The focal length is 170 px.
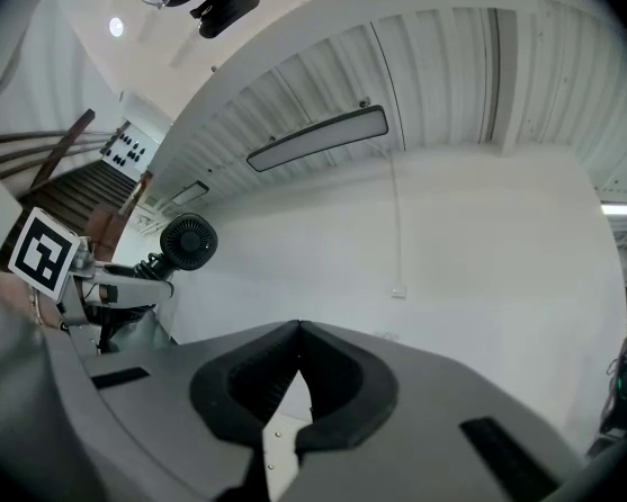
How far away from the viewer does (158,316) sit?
2.641m

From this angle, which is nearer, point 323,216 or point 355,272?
point 355,272

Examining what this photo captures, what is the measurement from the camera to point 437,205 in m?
1.093

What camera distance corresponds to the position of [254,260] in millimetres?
1800

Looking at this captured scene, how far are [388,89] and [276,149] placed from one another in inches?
39.68

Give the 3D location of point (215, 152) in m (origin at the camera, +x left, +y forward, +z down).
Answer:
(1.234, 1.754, -1.238)

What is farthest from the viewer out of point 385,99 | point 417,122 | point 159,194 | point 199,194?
point 159,194

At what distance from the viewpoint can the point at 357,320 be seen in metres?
1.094

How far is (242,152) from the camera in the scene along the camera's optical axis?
5.687ft

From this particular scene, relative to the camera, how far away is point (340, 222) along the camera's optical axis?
4.780 feet

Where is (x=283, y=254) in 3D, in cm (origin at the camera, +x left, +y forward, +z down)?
(29.5, 163.2, 4.0)

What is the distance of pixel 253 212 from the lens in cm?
219.1

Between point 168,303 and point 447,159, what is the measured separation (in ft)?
15.033

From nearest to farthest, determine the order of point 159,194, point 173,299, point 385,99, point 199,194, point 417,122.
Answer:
point 385,99 < point 417,122 < point 199,194 < point 173,299 < point 159,194

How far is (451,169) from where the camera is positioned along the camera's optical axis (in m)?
1.108

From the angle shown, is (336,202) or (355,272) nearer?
(355,272)

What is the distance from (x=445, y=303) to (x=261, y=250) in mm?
1682

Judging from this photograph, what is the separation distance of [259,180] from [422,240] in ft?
6.888

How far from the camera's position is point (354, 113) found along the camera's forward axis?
2.895ft

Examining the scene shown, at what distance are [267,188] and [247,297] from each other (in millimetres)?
1506

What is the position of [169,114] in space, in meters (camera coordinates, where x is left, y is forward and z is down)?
(1.833, 1.349, -1.729)

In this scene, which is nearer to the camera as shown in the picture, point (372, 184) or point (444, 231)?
point (444, 231)

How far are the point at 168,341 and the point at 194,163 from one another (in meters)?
2.919
